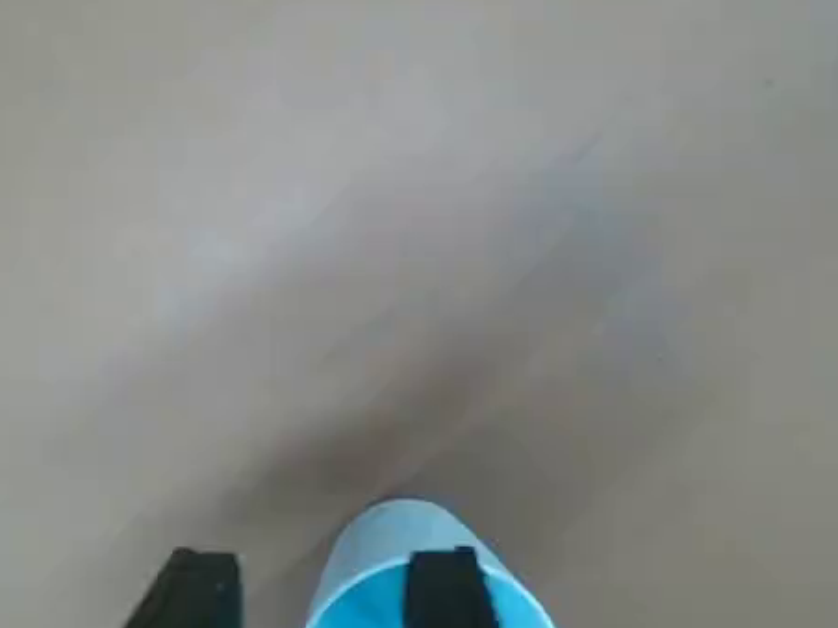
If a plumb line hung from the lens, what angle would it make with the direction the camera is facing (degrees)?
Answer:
About 7 degrees.
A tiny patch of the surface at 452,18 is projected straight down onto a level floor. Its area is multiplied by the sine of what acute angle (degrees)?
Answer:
About 90 degrees.
